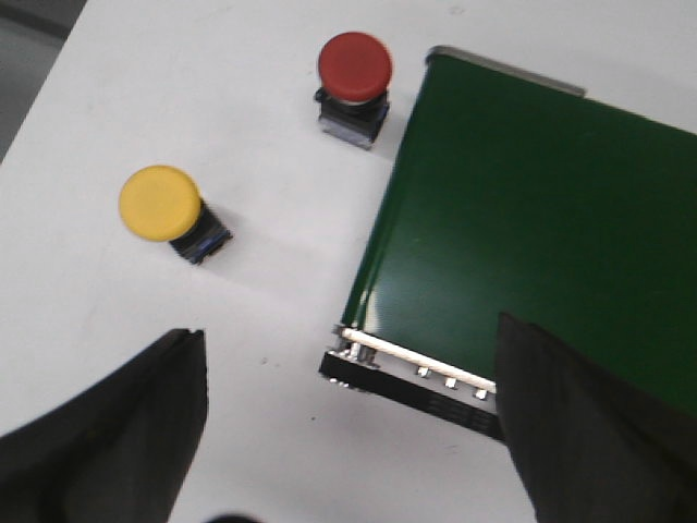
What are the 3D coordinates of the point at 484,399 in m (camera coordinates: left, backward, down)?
(-0.063, -0.253, 0.076)

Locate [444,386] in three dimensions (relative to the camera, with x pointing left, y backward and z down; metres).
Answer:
(-0.046, -0.259, 0.072)

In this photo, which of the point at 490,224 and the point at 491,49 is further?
the point at 491,49

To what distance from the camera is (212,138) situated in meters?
0.343

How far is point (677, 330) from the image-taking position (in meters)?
0.251

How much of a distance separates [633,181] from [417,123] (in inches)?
4.31

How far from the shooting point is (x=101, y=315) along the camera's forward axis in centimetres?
32.1

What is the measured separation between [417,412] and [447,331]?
84 mm

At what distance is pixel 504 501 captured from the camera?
302 millimetres

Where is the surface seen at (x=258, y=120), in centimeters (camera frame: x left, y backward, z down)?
(5.9, -34.5, -7.5)

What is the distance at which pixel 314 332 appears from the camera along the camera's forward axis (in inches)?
12.52

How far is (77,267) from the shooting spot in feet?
1.072

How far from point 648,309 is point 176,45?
319 mm

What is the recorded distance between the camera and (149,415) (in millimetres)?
87

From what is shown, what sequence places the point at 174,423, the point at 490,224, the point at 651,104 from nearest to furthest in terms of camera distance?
the point at 174,423 → the point at 490,224 → the point at 651,104

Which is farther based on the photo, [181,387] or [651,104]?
[651,104]

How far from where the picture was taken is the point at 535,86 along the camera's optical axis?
27.4cm

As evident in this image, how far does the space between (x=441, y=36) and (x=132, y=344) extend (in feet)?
0.904

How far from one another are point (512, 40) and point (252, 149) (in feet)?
0.608

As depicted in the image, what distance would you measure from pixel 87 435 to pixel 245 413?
0.826ft

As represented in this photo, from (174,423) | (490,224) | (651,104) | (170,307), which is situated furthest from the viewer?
(651,104)

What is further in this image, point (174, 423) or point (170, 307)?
point (170, 307)

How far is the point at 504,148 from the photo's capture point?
268 mm
